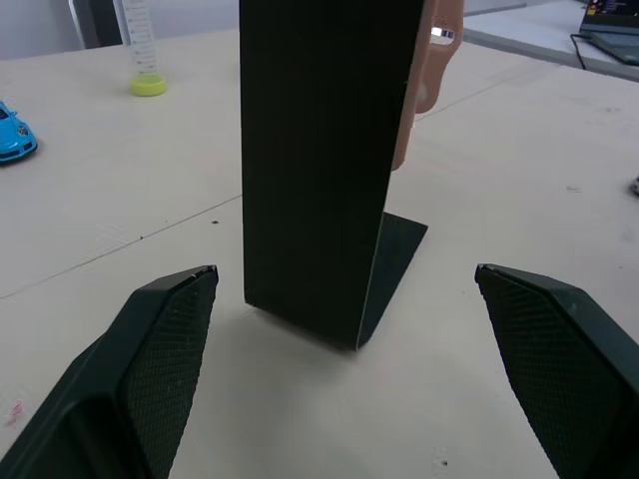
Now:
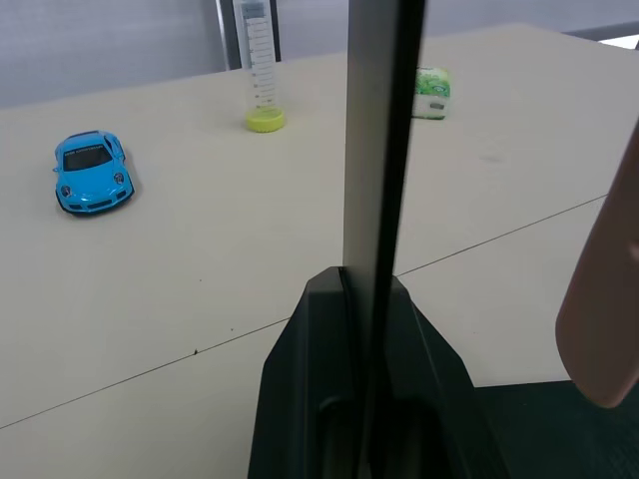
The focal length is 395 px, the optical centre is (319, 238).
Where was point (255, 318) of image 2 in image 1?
[185, 211]
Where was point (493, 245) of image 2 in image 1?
hidden
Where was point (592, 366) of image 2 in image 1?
on the gripper
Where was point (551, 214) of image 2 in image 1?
hidden
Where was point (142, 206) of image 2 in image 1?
[47, 156]
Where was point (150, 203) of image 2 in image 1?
[55, 154]
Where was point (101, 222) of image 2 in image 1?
[8, 172]
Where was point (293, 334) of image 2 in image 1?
on the gripper
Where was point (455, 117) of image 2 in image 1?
hidden
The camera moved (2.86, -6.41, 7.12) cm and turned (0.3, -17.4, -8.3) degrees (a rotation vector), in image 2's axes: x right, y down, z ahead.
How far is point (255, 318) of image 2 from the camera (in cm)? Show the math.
Same point in image 1: (185, 211)
Lens distortion: small
Corrected for the turn = (185, 211) rotated by (-0.3, 17.4, 8.3) degrees = (314, 205)
Shift in y = 205 - 318 = -113 px
Pixels from centre = 205 - 238 = -33 px
Depth = (focal length * move down - pixels from centre * move ahead) / shift = (395 * (-6.41) - (-33) * 7.12) / (-113) = (-2531.95 - (-234.96)) / (-113) = -2296.99 / (-113) = 20.3 cm
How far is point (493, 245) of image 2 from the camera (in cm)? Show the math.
Same point in image 1: hidden, so can't triangulate
Depth by eye: about 23.4 cm
